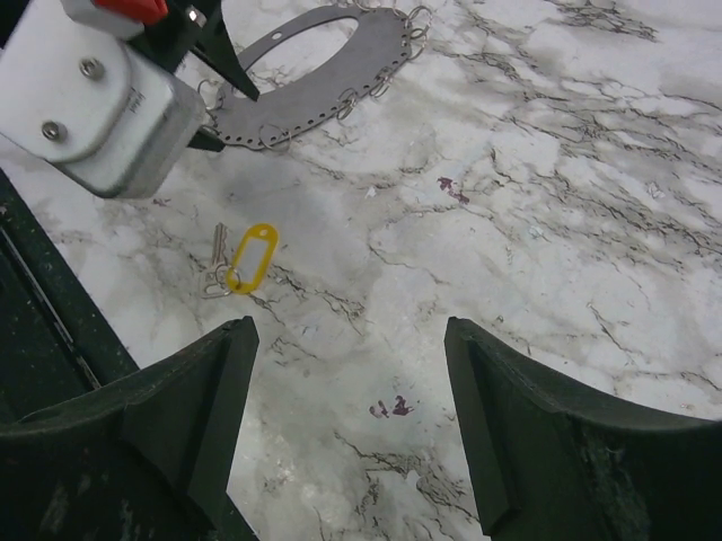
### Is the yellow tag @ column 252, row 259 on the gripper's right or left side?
left

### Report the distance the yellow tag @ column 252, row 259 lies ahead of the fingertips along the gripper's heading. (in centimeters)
10.2

